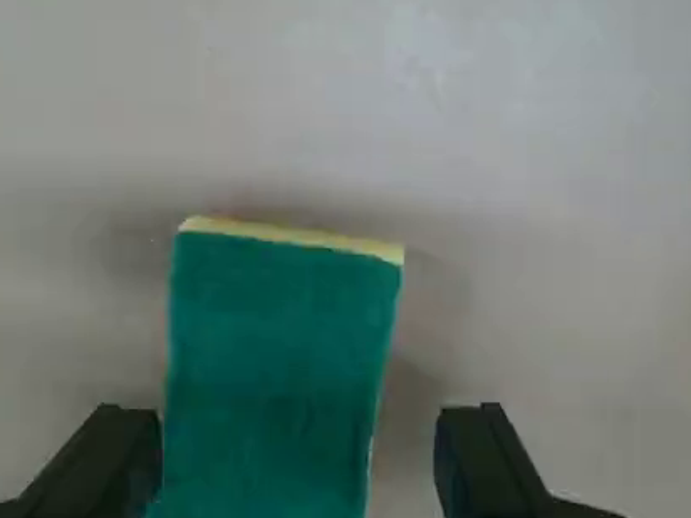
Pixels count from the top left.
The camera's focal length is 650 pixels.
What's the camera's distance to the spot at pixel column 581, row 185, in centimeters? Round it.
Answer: 21 cm
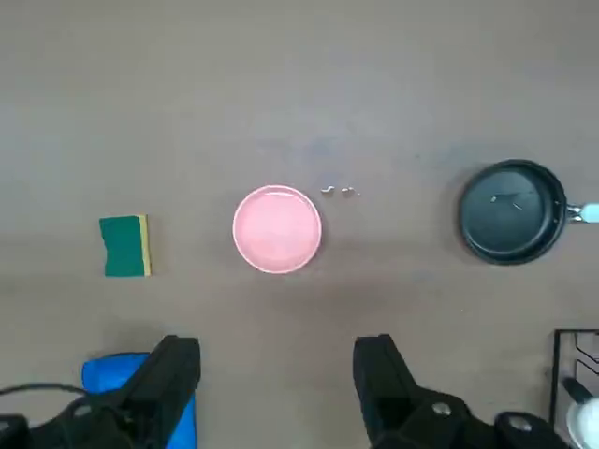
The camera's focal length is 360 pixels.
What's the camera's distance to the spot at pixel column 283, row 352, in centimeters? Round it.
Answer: 63 cm
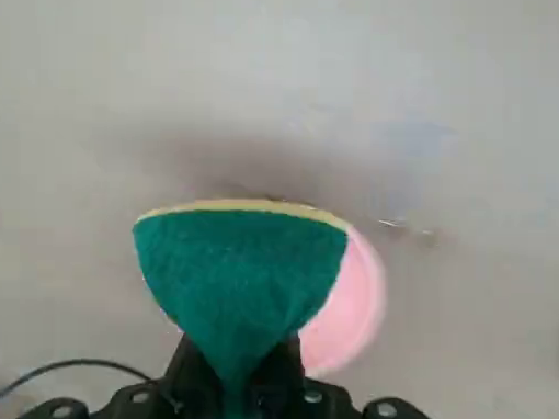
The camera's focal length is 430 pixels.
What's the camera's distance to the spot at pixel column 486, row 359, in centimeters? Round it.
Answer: 38 cm
